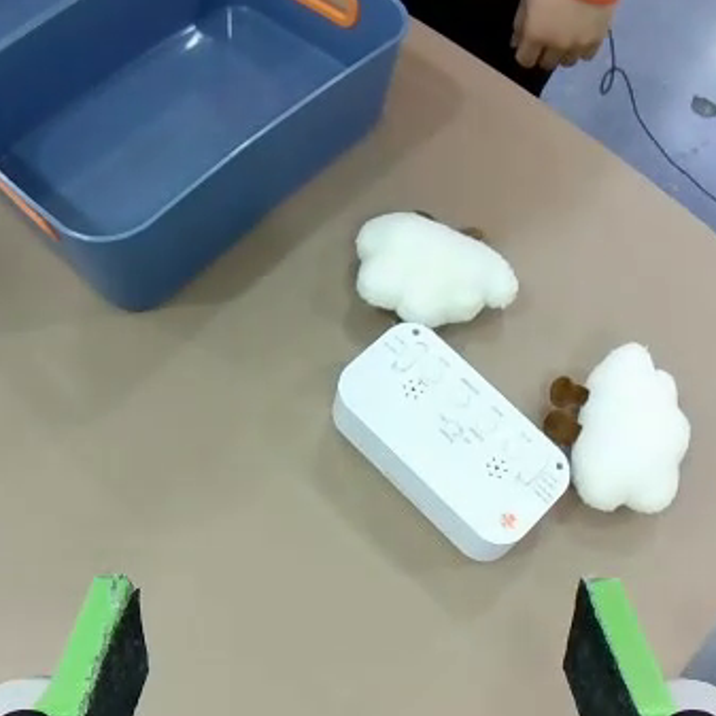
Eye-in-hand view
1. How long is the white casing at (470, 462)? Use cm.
13.3 cm
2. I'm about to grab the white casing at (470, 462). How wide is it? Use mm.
78 mm
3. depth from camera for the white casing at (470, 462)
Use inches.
16.1 in
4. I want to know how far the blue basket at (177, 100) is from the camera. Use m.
0.553 m
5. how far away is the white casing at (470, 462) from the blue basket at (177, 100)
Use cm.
35.5 cm
